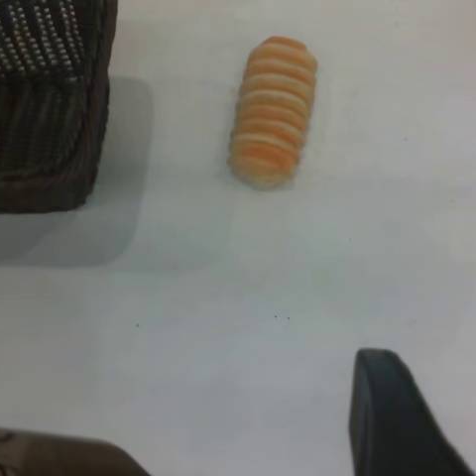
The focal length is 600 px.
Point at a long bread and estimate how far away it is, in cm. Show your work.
Location: (273, 112)
Edges: (236, 104), (309, 120)
Apparent size = sqrt((309 - 236)**2 + (120 - 104)**2) = 75 px
Actual size ~ 6.4 cm
Depth = focal length * actual size / apparent size = 600 * 6.4 / 75 = 51.2 cm
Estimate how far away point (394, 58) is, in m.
0.56
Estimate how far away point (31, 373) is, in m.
0.45
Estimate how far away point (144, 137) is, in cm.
54.4
